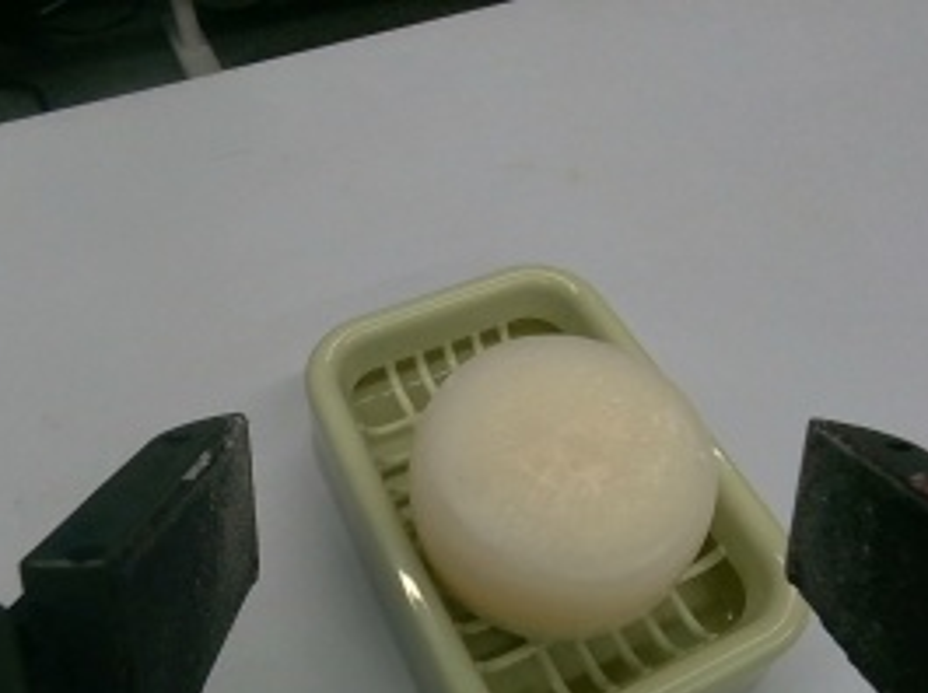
Q1. What would you say the width of the round soap is, in centimetres? Round it.
A1. 6

